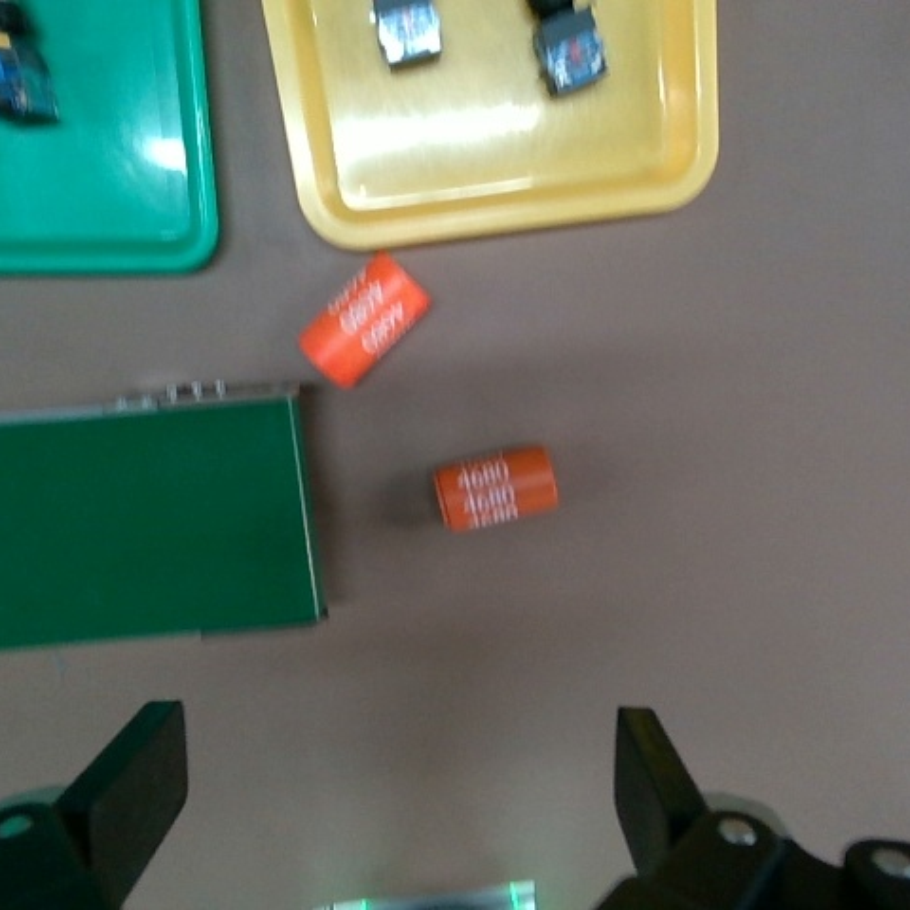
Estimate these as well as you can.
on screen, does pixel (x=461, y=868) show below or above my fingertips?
Below

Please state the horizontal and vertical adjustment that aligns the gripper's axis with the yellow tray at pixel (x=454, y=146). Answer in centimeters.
1.3 to the right, 22.3 up

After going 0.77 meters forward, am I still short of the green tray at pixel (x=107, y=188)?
No

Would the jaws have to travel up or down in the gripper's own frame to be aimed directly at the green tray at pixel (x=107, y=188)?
up

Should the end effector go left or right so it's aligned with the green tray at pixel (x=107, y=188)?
left

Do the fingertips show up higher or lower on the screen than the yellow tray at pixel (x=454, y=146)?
Lower

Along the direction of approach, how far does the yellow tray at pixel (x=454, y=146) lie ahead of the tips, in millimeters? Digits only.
337

